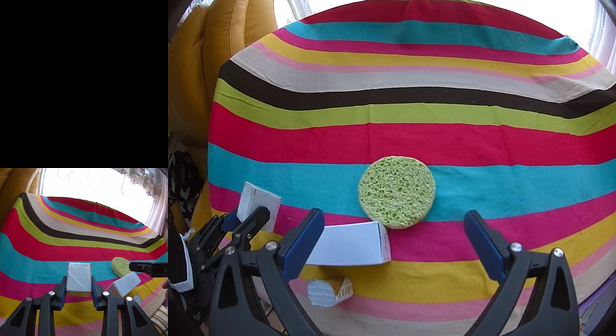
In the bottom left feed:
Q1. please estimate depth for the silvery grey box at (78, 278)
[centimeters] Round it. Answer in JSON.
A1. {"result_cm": 10}

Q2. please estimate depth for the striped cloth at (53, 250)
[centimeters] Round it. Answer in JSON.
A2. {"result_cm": 22}

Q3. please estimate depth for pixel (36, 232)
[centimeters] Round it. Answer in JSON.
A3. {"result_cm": 21}

